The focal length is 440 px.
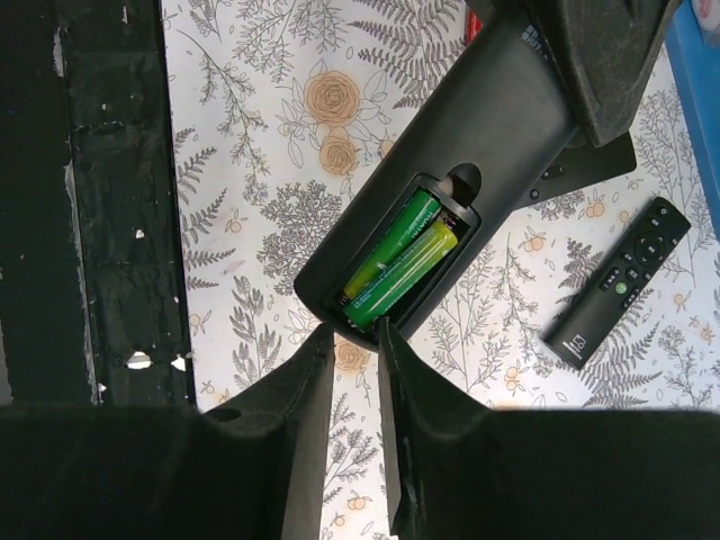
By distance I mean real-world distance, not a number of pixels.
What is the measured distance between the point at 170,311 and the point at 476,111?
261mm

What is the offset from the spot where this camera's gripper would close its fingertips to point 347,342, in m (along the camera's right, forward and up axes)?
(-0.009, 0.184, -0.032)

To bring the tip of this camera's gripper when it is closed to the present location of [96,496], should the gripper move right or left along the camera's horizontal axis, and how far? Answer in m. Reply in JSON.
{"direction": "left", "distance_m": 0.017}

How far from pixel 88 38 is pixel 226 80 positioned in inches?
3.72

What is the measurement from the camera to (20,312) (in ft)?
0.983

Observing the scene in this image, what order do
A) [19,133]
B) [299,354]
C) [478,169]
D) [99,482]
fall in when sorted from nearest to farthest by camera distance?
[99,482], [299,354], [478,169], [19,133]

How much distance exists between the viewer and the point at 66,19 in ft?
0.962

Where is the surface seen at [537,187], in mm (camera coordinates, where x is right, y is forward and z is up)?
(133, 332, 66)

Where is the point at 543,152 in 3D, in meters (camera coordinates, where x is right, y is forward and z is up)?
(0.059, 0.141, 0.039)

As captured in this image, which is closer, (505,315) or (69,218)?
(69,218)

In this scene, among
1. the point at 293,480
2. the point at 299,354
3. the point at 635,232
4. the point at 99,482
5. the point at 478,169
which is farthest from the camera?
the point at 635,232

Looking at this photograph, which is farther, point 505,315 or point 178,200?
point 505,315

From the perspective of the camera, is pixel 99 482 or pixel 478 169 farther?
pixel 478 169

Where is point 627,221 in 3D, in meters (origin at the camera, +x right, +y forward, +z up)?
(0.219, 0.359, 0.044)

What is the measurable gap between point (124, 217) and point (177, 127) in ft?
0.239

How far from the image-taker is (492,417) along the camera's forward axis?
3.4 cm

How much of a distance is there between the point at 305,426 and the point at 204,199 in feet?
0.913

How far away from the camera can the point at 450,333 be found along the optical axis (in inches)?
13.61

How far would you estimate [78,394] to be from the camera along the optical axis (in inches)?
12.13

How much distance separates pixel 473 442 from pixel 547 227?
0.348 meters

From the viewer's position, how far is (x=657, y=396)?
37.4cm

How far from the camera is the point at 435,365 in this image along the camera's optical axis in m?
0.345

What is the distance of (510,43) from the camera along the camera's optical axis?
13.3 cm

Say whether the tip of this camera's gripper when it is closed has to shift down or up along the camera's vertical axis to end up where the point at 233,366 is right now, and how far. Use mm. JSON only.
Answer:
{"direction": "down", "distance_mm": 48}

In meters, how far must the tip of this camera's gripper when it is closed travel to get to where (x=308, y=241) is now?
0.184

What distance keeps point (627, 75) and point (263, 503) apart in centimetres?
15.1

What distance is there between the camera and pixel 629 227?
14.18 inches
